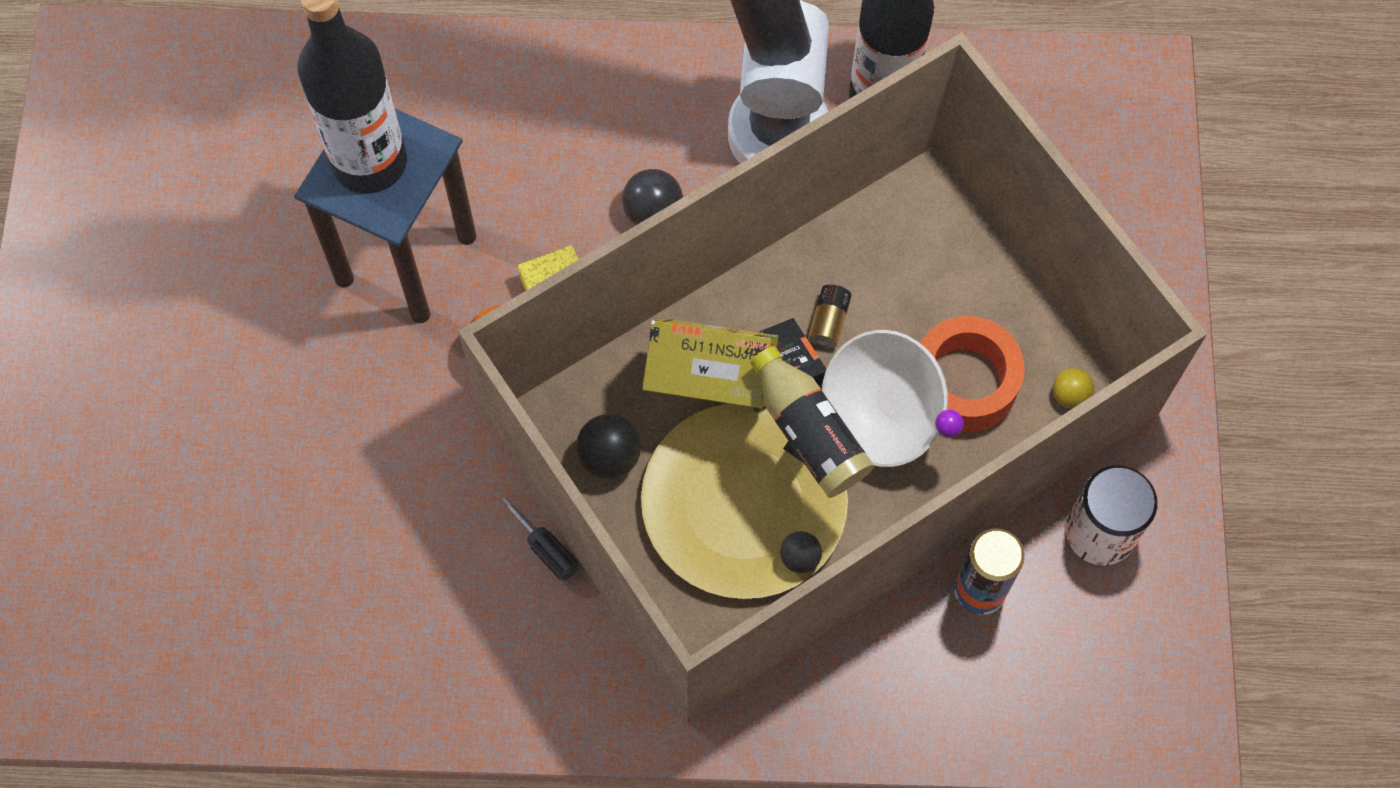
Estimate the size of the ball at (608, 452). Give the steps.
Actual size ≈ 6.6 cm
Opposite edges: (608, 414), (608, 478)
Apparent size = 478 − 414 = 64 px
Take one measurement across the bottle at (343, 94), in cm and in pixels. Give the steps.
Actual size ≈ 7.4 cm
Opposite edges: (309, 104), (387, 83)
Apparent size = √((387 − 309)² + (104 − 83)²) = 81 px
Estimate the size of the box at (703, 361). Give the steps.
Actual size ≈ 10.8 cm
Opposite edges: (647, 353), (753, 369)
Apparent size = √((753 − 647)² + (369 − 353)²) = 107 px
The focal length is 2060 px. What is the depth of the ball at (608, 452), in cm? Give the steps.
Distance from the camera = focal length × actual size ÷ apparent size = 2060 × 6.6 ÷ 64 = 212.4 cm
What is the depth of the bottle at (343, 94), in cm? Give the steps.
Distance from the camera = focal length × actual size ÷ apparent size = 2060 × 7.4 ÷ 81 = 188.2 cm
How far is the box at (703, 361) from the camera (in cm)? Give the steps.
Distance from the camera = focal length × actual size ÷ apparent size = 2060 × 10.8 ÷ 107 = 207.9 cm
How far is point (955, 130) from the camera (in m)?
2.229
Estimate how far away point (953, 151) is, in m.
2.266
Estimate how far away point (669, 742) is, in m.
2.061
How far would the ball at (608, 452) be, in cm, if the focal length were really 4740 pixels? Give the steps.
Distance from the camera = focal length × actual size ÷ apparent size = 4740 × 6.6 ÷ 64 = 488.8 cm
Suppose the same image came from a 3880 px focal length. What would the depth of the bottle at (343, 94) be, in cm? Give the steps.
Distance from the camera = focal length × actual size ÷ apparent size = 3880 × 7.4 ÷ 81 = 354.5 cm
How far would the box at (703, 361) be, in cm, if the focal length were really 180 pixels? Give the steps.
Distance from the camera = focal length × actual size ÷ apparent size = 180 × 10.8 ÷ 107 = 18.2 cm
